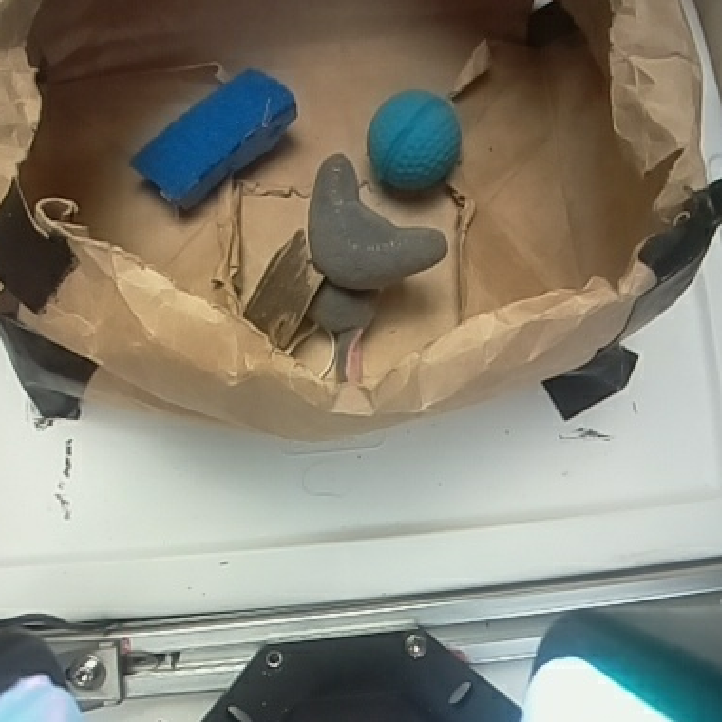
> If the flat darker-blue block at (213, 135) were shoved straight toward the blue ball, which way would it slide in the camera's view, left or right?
right
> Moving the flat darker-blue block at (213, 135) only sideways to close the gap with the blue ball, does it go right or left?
right
